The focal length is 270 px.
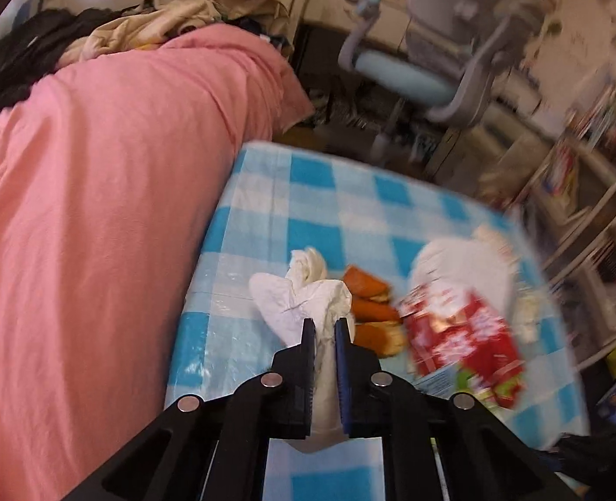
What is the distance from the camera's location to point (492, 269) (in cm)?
21.1

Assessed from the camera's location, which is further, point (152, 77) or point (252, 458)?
point (152, 77)

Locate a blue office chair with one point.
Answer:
(410, 75)

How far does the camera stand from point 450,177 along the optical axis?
1.136m

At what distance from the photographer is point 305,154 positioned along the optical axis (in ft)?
1.099

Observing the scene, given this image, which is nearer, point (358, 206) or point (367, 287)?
point (367, 287)

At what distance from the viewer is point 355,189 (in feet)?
1.040

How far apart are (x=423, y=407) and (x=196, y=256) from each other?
0.199 meters

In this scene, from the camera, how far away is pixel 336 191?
304 mm

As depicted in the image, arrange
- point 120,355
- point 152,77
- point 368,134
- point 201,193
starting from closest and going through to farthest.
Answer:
point 120,355 → point 201,193 → point 152,77 → point 368,134

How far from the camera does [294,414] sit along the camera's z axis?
0.213 feet

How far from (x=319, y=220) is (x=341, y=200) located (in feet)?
0.151

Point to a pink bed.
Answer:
[82, 194]

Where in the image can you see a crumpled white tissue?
[305,299]

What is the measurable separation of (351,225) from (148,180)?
19.9 cm

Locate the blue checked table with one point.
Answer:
(323,202)

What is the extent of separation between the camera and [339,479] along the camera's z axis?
0.126 meters

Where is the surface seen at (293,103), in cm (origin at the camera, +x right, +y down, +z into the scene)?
(-4.0, -36.4, 59.5)

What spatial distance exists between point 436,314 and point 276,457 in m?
0.161

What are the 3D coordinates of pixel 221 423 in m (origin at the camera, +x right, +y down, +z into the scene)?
(-0.025, 0.049, 0.062)

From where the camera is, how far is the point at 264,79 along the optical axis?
0.446 metres
